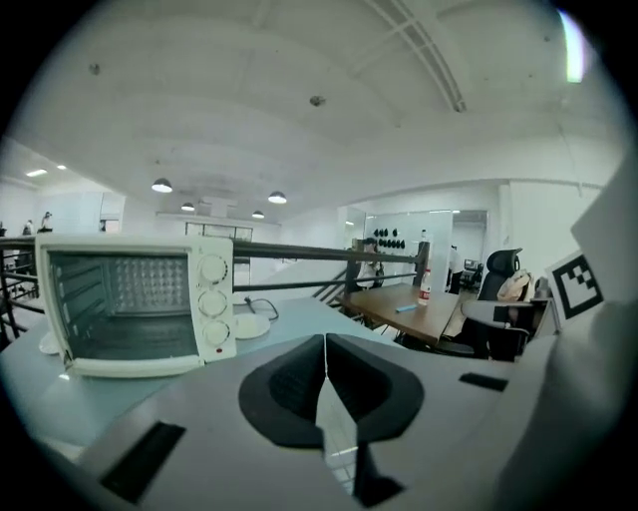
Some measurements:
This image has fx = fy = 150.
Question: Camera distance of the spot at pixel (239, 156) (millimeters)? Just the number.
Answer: 3002

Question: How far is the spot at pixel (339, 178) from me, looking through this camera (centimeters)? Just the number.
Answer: 330.3

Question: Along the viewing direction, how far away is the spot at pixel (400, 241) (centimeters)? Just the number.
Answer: 400.0

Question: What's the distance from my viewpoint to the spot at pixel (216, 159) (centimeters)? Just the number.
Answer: 292.0

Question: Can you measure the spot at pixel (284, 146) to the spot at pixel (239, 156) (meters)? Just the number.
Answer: 1.178

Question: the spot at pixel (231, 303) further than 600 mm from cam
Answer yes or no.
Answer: No

